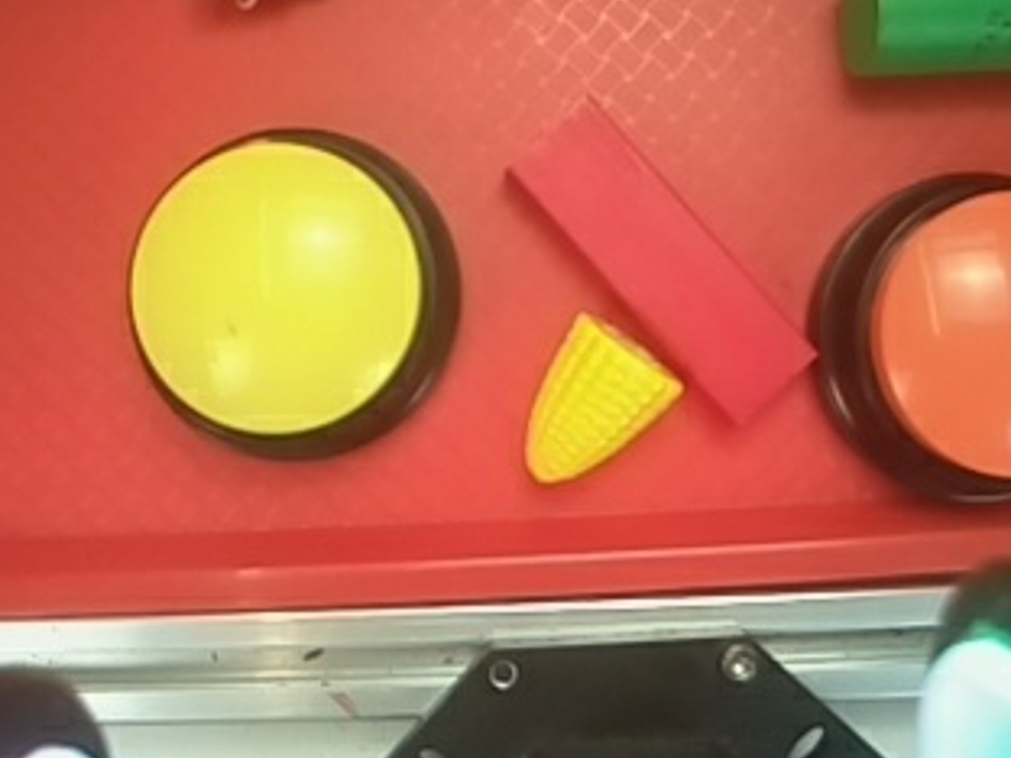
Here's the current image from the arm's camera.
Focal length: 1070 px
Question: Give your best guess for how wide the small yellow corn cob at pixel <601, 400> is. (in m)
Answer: approx. 0.027 meters

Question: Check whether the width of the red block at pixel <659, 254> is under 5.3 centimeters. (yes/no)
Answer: yes

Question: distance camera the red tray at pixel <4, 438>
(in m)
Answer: approx. 0.284 meters

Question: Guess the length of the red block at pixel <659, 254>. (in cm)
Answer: approx. 9.0 centimeters

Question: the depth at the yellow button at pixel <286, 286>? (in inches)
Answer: approx. 10.1 inches

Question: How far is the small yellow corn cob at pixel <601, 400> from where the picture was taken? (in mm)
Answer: approx. 268 millimeters

